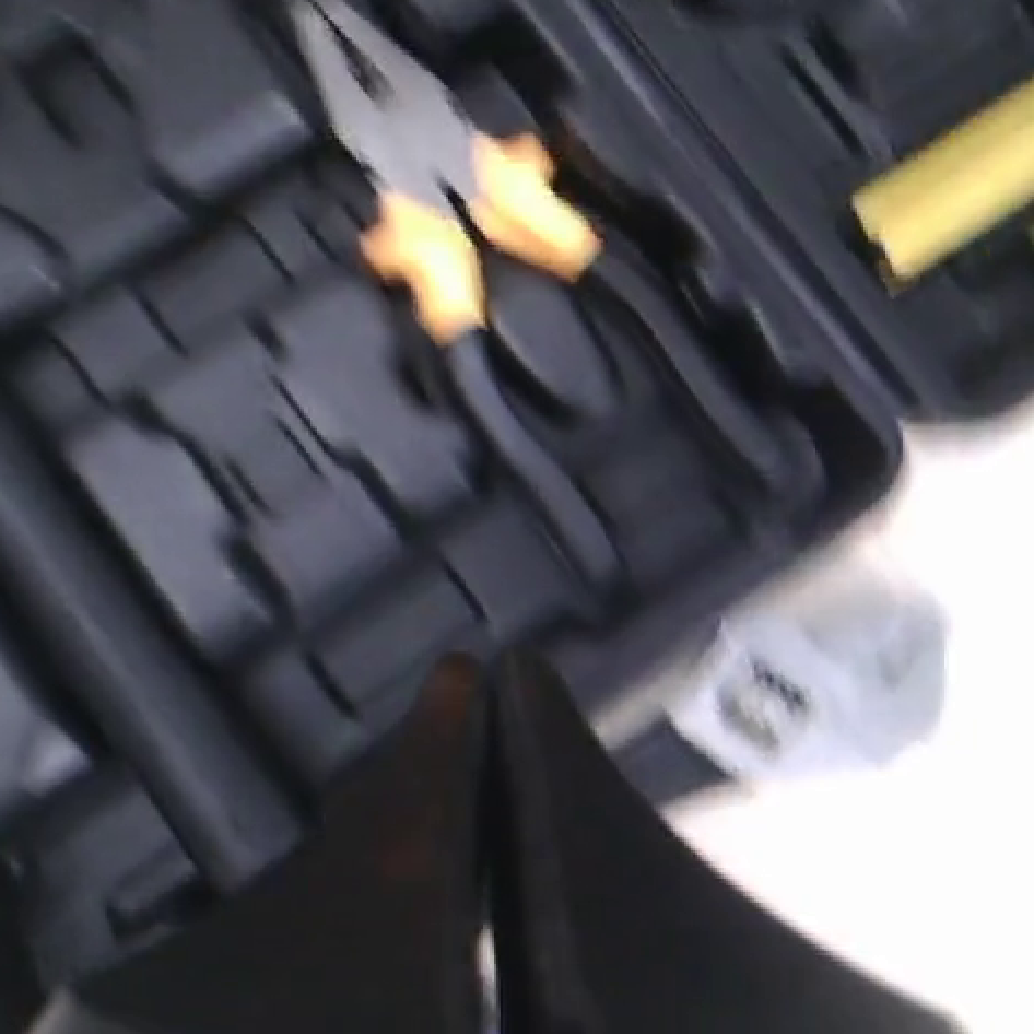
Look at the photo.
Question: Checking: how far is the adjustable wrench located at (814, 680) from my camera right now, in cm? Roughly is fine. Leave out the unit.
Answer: 23

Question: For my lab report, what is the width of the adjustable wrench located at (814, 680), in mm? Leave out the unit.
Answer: 37

